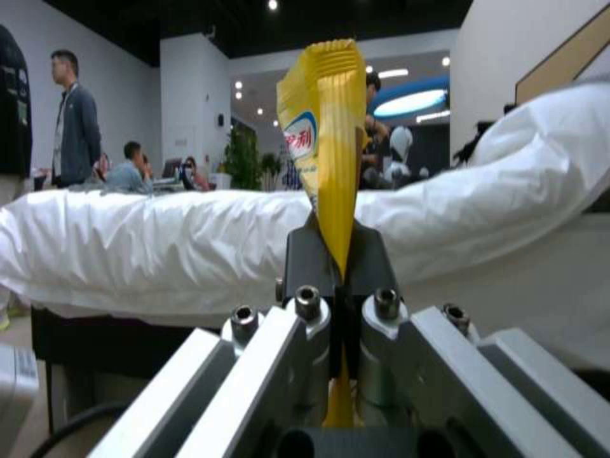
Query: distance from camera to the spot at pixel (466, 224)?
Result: Looking through the camera, the spot at pixel (466, 224) is about 56.1 centimetres away.
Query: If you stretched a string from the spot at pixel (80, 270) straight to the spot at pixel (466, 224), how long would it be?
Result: Measured point to point, the spot at pixel (80, 270) and the spot at pixel (466, 224) are 95.2 centimetres apart.
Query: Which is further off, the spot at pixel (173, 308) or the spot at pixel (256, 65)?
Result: Of the spot at pixel (173, 308) and the spot at pixel (256, 65), the one with the larger depth is the spot at pixel (256, 65).
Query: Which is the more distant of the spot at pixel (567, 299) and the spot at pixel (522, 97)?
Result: When the spot at pixel (567, 299) and the spot at pixel (522, 97) are compared by camera distance, the farther is the spot at pixel (522, 97).
